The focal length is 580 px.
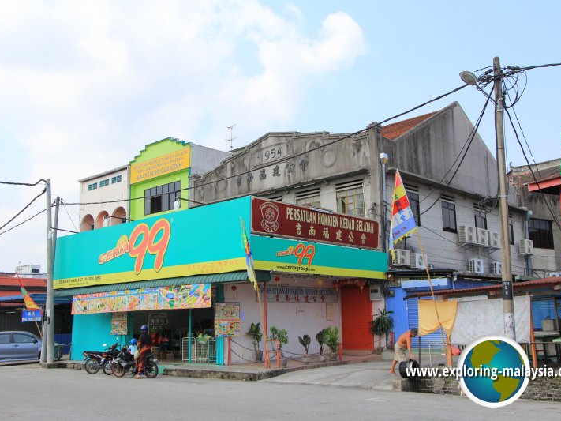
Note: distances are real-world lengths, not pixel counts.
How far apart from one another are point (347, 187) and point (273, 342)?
314 inches

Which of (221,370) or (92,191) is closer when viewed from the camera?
(221,370)

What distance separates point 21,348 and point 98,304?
5.37m

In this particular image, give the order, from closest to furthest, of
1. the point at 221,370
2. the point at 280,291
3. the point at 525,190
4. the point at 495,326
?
the point at 495,326 → the point at 221,370 → the point at 280,291 → the point at 525,190

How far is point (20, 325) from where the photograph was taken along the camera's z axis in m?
32.1

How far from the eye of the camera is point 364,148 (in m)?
24.8

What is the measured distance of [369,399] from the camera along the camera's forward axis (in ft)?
40.6

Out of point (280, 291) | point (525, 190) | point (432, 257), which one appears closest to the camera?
point (280, 291)

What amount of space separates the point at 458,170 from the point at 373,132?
22.2 feet

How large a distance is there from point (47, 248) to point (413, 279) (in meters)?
15.7

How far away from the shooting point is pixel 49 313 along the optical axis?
24502 mm

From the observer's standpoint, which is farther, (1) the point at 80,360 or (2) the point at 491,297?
(1) the point at 80,360

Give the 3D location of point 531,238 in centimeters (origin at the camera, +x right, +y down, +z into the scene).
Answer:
(1455, 165, 3354)

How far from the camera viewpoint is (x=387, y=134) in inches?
1137

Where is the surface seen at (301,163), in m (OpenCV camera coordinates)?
(0.95, -2.20, 26.93)

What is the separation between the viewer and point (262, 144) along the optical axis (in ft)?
94.7

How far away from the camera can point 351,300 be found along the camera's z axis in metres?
24.3

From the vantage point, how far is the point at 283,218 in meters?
20.5

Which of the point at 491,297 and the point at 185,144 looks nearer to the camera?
the point at 491,297

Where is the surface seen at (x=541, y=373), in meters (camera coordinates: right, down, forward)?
(5.90, 3.67, 13.07)

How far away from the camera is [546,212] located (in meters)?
34.4

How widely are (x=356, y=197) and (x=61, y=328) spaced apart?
60.7 ft

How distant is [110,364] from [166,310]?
605cm
